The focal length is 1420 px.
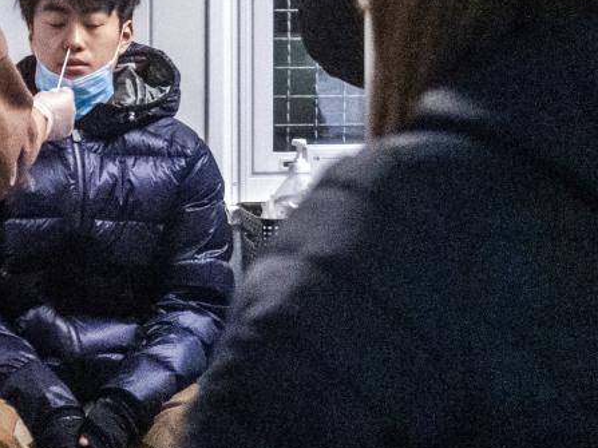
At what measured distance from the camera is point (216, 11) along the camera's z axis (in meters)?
3.64

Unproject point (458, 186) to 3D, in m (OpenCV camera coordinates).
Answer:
(0.08, -0.02, 0.75)

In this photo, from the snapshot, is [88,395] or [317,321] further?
[88,395]

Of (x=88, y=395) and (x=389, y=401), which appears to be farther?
(x=88, y=395)

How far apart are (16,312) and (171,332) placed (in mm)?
328

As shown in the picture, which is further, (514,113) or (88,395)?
(88,395)

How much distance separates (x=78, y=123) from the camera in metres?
2.96

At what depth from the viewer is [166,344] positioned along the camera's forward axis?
9.31 ft

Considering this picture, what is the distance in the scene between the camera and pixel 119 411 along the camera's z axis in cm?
270

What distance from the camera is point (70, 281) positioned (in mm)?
2935

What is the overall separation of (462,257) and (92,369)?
7.14ft

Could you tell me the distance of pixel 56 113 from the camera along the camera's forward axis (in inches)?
98.2

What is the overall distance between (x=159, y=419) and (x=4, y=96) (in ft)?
3.01

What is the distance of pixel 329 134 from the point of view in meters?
3.81

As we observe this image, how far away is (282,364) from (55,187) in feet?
7.34

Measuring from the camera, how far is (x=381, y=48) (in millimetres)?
847

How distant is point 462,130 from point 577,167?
0.06 meters

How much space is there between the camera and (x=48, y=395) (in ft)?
8.69

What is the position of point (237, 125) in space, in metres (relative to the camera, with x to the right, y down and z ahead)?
(-0.16, -0.26, 3.72)

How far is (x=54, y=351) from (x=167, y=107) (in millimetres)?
582

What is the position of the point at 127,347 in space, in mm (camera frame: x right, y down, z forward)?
(-351, 252, 2879)
